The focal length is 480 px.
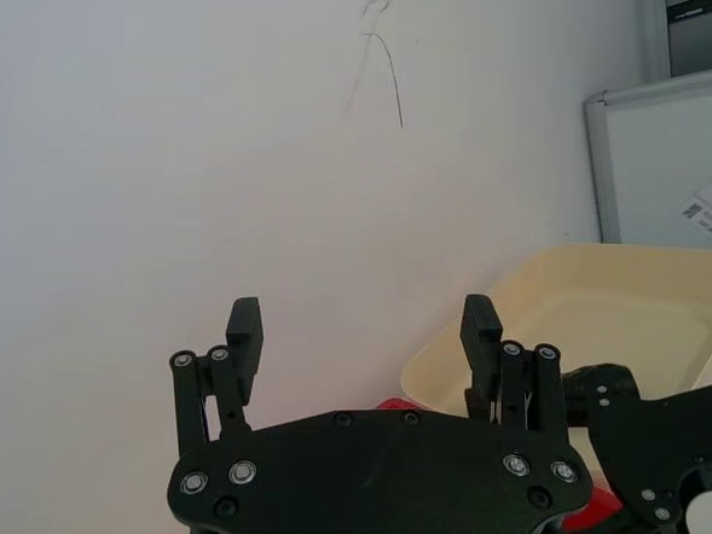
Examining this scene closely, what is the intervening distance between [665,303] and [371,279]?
0.361 m

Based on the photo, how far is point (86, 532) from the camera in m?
0.392

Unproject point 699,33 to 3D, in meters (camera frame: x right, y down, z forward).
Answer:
(0.600, -0.409, 0.826)

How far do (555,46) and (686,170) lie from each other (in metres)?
0.280

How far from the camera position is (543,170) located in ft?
2.431

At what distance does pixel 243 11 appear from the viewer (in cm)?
43.2

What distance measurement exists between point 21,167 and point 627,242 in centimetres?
88.4

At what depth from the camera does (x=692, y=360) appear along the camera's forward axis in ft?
1.590

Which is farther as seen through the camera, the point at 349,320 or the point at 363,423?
the point at 349,320

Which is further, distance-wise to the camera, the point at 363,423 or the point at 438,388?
the point at 438,388

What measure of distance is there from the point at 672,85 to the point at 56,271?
816mm

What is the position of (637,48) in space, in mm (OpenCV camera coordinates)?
(528, -409, 885)

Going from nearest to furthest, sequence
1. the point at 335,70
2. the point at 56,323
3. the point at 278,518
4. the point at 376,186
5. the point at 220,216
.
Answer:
the point at 278,518
the point at 56,323
the point at 220,216
the point at 335,70
the point at 376,186

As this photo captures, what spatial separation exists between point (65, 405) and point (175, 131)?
0.240m

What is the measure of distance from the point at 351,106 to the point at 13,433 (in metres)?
0.421

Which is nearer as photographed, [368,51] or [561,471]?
[561,471]

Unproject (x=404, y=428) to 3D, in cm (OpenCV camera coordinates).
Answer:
(1.1, 3.7, 10.9)

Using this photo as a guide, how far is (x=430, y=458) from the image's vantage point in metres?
0.102

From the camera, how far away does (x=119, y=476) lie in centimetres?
40.4

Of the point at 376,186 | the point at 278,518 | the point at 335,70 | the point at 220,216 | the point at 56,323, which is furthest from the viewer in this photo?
the point at 376,186

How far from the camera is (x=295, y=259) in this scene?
0.488m

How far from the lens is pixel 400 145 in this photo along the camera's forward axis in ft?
1.840

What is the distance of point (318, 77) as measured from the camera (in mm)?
486
